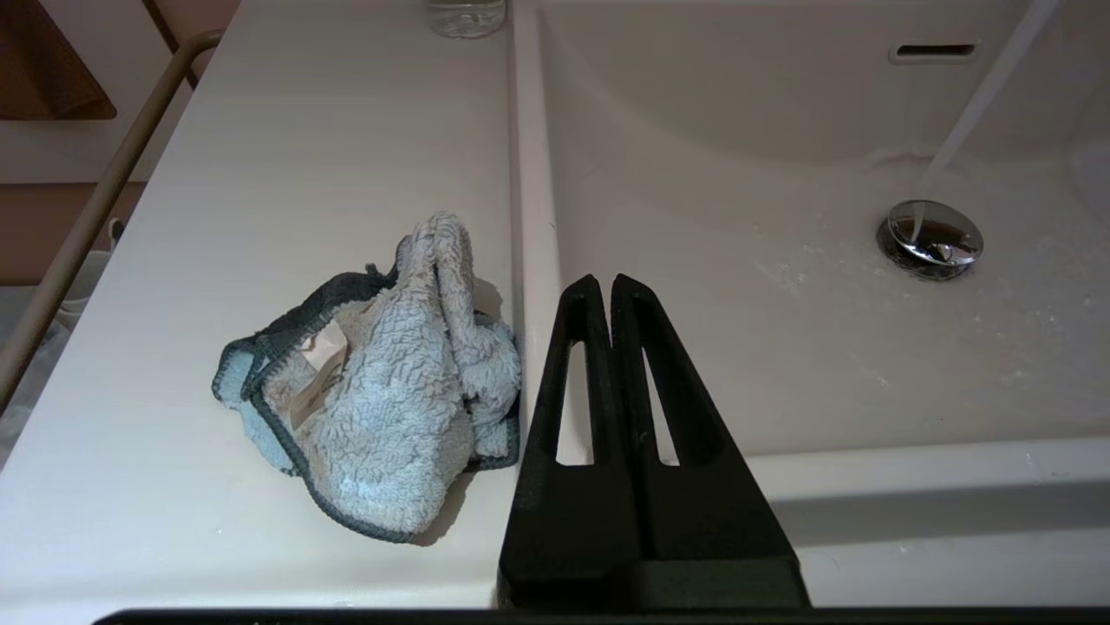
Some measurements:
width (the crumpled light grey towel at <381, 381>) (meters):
0.114
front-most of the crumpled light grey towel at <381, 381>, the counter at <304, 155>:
crumpled light grey towel
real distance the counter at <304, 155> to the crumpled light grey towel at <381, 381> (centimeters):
25.5
